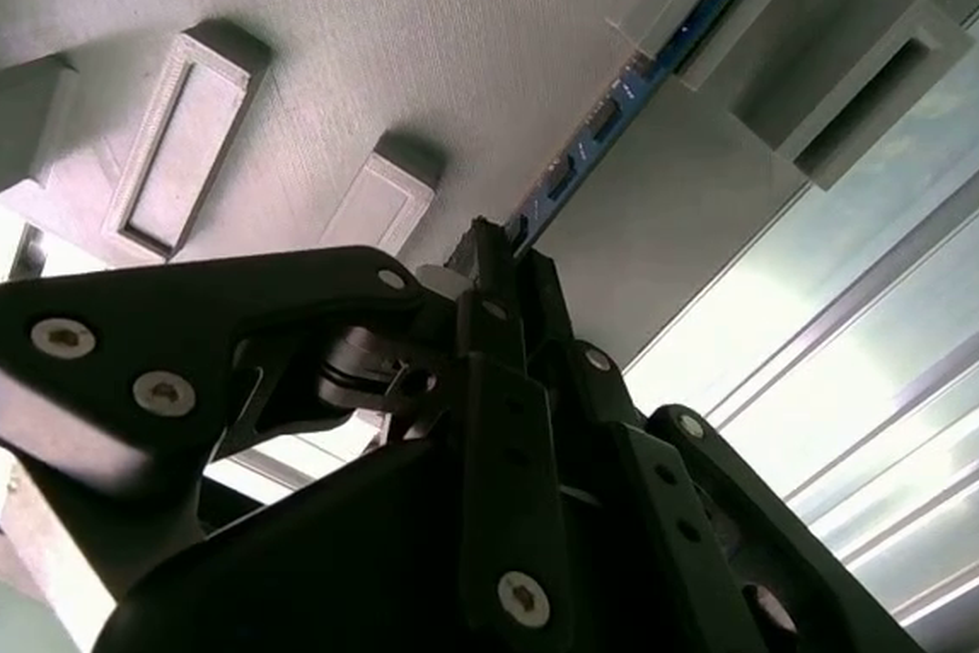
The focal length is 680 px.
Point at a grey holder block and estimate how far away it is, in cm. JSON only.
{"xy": [214, 65], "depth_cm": 14.3}
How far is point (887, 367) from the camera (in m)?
0.192
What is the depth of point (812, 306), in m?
0.183
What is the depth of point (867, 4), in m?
0.132
